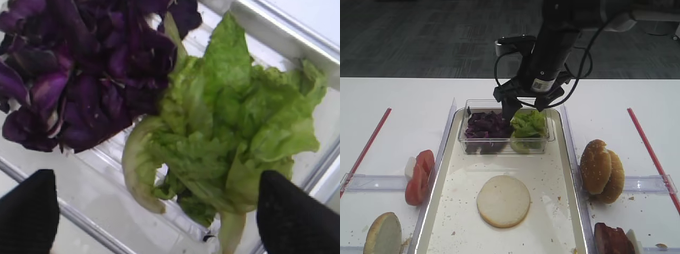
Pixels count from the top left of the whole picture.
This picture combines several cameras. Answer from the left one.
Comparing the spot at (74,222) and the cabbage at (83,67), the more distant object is the spot at (74,222).
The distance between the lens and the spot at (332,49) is 16.1 centimeters.
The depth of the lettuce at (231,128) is 16.9 centimeters.
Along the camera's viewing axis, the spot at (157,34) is 18.3 centimeters out.
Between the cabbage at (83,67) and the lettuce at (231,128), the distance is 8.8 centimeters.
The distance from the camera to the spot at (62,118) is 19.0 centimeters.
